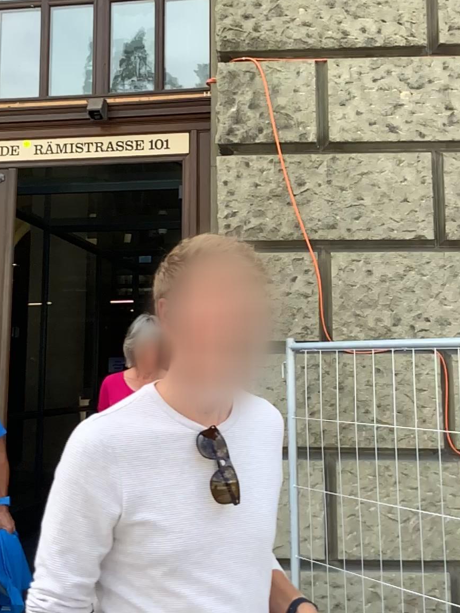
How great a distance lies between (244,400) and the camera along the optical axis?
5.61 ft

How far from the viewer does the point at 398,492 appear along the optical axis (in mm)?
4077

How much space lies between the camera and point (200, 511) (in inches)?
61.6

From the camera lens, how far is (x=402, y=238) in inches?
165

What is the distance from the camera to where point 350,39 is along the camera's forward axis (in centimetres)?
430

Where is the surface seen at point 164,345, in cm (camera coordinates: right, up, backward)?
(-12, -7, -161)

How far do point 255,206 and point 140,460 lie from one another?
282 cm

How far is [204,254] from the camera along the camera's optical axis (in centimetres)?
158

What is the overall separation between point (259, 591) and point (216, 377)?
0.41m

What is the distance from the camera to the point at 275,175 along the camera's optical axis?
167 inches

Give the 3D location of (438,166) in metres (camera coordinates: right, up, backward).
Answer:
(1.05, 0.70, -4.23)

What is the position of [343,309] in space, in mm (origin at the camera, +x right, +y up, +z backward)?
(554, -14, -4160)

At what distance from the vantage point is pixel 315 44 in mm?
4308

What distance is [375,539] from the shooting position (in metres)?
4.08
